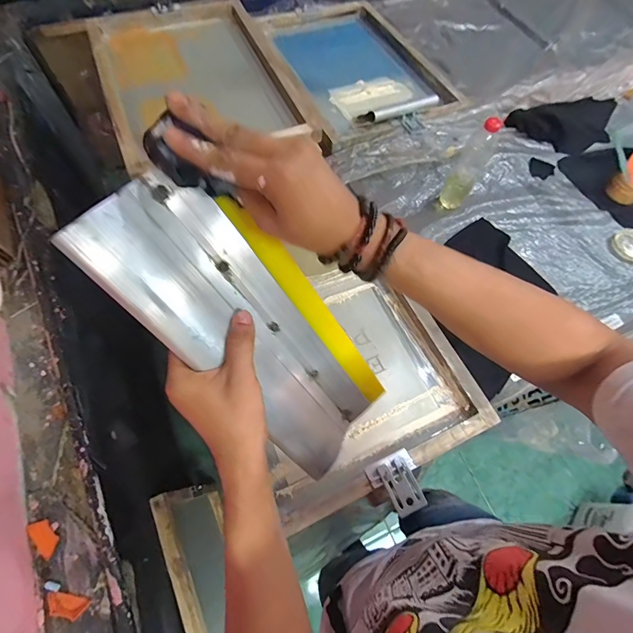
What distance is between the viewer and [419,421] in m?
0.675

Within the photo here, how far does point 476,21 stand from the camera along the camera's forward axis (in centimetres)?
156.8

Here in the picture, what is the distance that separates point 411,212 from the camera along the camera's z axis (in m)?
0.921

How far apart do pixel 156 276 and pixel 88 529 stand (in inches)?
27.01

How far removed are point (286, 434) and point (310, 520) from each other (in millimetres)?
276

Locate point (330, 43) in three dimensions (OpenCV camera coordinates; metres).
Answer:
(0.047, -0.928, 1.194)

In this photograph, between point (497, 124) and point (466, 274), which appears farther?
point (497, 124)

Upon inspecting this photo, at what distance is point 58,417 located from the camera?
2.520 ft

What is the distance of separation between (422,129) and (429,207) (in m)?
0.224

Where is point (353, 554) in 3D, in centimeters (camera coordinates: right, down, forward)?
(8.9, 56.6, 83.6)

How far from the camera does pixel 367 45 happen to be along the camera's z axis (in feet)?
3.917

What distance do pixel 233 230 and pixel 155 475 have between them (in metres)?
0.935

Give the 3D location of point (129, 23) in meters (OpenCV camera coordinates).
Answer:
(-0.558, -0.874, 1.048)

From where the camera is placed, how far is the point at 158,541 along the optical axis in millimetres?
914

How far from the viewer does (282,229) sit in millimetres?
289

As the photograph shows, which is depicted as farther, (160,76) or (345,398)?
(160,76)

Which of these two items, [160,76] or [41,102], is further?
[41,102]

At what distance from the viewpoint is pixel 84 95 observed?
164.6cm

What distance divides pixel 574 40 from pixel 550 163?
64.2 cm

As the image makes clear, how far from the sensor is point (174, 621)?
837 millimetres

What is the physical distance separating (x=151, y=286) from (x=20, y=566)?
69.7 centimetres

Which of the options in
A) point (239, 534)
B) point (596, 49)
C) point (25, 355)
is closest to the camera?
point (239, 534)

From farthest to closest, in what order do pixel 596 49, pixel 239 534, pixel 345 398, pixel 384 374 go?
pixel 596 49
pixel 384 374
pixel 345 398
pixel 239 534
